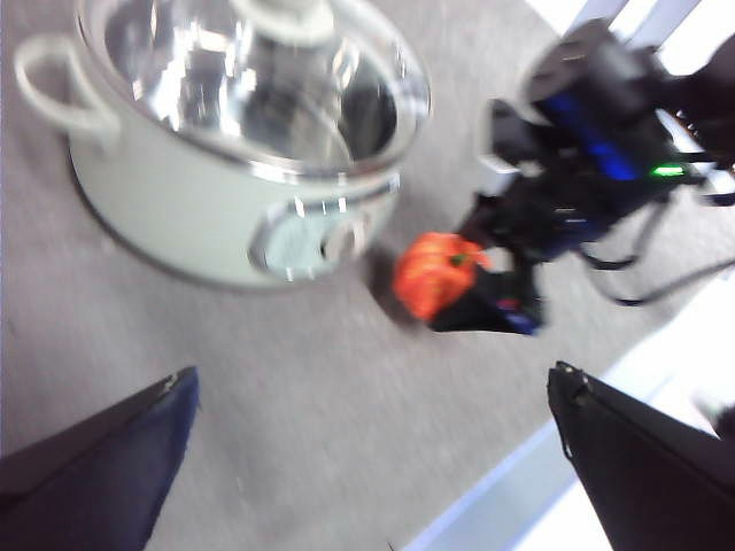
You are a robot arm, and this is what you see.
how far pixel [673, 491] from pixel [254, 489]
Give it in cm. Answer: 29.8 cm
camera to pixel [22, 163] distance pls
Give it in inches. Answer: 16.3 in
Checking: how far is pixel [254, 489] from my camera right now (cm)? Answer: 33.8 cm
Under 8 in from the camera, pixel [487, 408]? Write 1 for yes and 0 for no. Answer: 0
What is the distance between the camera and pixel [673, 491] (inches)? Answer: 3.5 in
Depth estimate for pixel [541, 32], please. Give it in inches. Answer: 38.6 in
